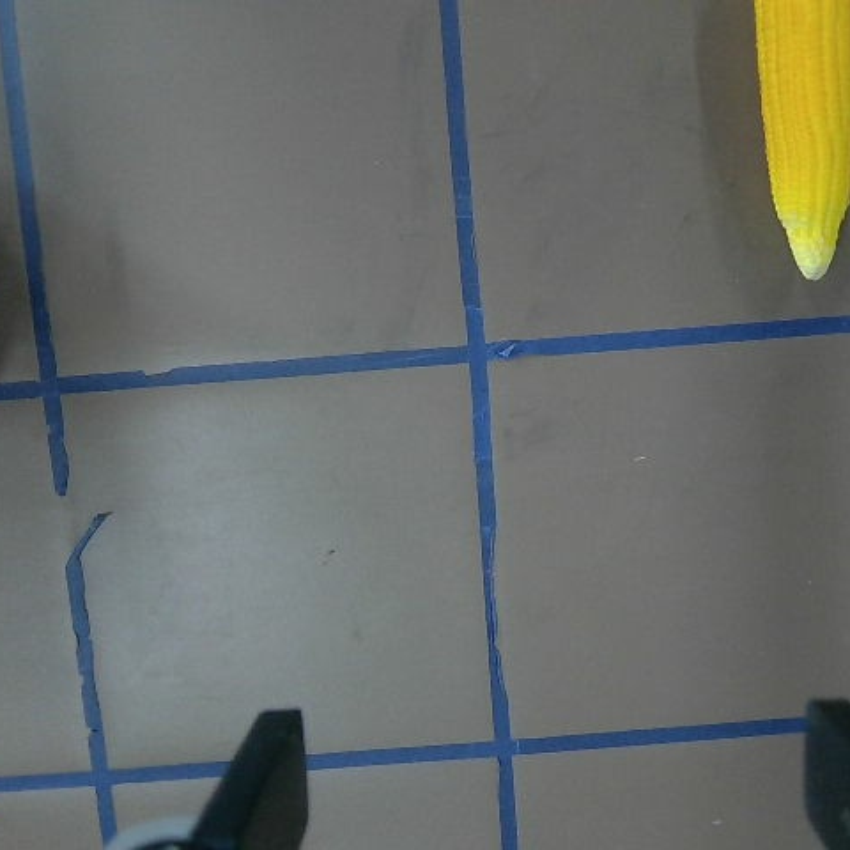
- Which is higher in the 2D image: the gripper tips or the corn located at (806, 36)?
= the corn located at (806, 36)
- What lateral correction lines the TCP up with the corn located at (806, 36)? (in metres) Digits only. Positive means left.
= -0.143
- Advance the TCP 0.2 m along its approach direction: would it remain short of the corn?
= yes
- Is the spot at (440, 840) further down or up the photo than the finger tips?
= down
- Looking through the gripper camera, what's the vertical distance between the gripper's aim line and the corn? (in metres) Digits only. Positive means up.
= 0.225
